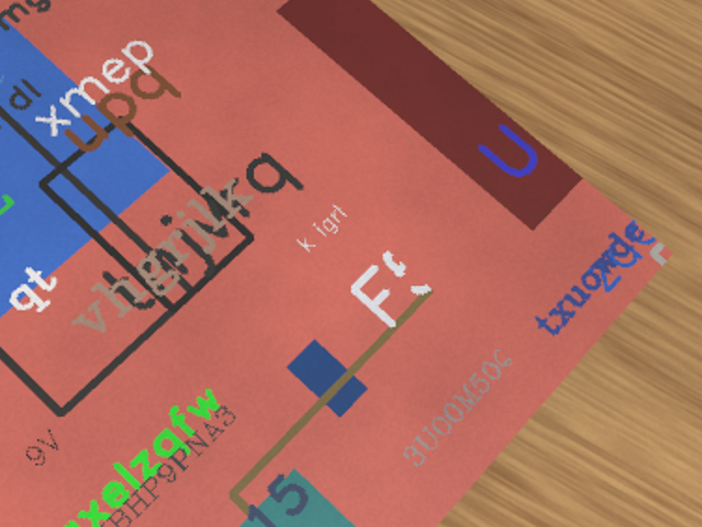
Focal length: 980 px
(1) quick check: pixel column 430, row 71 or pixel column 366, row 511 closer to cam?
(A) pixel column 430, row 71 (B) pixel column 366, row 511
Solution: (B)
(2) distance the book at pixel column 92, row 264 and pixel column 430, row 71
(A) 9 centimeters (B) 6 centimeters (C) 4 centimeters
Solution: (A)
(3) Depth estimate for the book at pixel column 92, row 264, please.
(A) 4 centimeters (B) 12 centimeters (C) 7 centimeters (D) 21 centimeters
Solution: (D)
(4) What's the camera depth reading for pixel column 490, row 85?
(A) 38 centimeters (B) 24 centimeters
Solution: (B)
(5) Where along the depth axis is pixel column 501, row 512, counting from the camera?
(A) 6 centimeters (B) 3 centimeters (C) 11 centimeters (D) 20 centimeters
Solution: (D)
